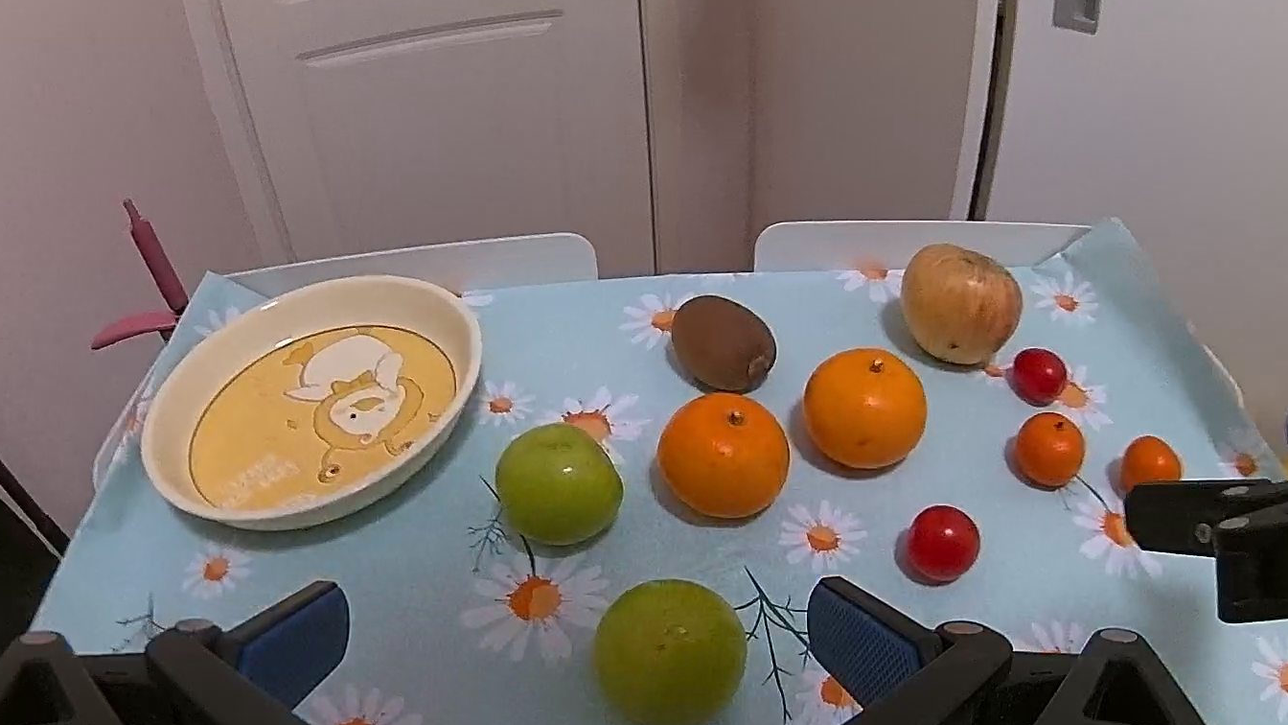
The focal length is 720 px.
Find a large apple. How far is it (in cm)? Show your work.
Pixel: (556, 481)
Opposite edges: (530, 430), (585, 540)
Apparent span = √((585 - 530)² + (540 - 430)²) = 123 px
Physical span ≈ 5.1 cm
Distance from the camera = focal length · physical span / apparent span = 720 · 5.1 / 123 = 29.9 cm
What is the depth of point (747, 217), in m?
1.356
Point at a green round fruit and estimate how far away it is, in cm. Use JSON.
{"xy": [668, 650], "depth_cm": 21.7}
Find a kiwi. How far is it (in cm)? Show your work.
Pixel: (726, 347)
Opposite edges: (673, 320), (769, 368)
Apparent span = √((769 - 673)² + (368 - 320)²) = 107 px
Physical span ≈ 5.8 cm
Distance from the camera = focal length · physical span / apparent span = 720 · 5.8 / 107 = 39.0 cm
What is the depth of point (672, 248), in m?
1.410
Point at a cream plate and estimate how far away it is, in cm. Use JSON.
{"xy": [327, 395], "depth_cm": 39.6}
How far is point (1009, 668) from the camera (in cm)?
8.3
